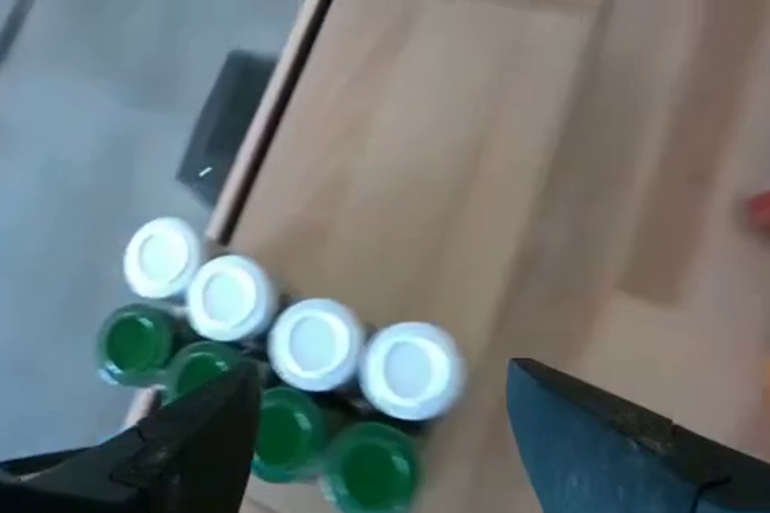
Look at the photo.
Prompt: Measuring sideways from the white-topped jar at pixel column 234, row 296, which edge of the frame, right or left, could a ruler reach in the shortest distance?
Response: Left.

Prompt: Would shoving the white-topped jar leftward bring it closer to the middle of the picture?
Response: No.

